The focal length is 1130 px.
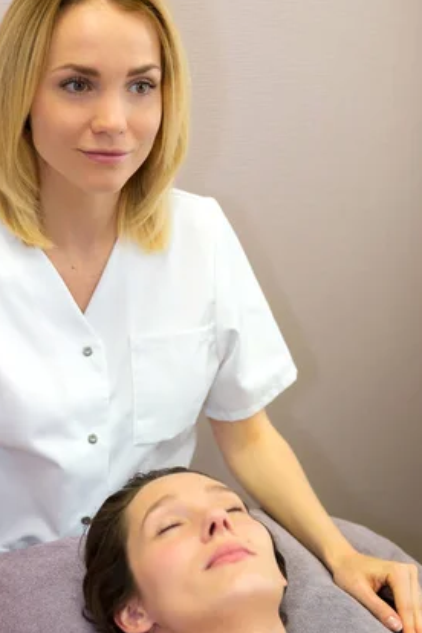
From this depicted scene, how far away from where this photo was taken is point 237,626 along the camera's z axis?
4.40 ft

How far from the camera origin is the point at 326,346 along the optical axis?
89.3 inches

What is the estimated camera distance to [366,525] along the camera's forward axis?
2.46m

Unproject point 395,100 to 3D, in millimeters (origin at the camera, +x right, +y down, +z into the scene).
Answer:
(342, -402, 2132)

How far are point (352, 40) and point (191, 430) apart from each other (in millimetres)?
783

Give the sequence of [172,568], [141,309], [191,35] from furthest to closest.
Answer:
[191,35] > [141,309] > [172,568]

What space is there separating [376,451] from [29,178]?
3.82 ft

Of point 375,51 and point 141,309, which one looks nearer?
point 141,309

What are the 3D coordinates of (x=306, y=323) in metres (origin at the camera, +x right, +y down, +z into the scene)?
(0.19, 0.01, 2.23)

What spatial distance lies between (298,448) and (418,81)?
763 millimetres

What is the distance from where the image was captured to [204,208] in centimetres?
171

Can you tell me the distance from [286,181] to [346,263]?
8.8 inches

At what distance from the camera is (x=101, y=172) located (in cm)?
145

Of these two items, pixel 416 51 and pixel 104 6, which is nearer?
pixel 104 6

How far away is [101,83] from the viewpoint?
143cm

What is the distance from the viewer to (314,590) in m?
1.51

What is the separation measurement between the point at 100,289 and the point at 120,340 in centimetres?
8

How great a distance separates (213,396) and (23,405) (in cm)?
35

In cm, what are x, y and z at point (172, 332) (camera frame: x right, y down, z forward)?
(-6, 2, 165)

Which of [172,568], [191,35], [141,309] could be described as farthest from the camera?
[191,35]

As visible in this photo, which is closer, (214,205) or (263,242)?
(214,205)

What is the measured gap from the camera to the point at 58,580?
151 centimetres

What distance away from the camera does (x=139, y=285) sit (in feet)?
5.34
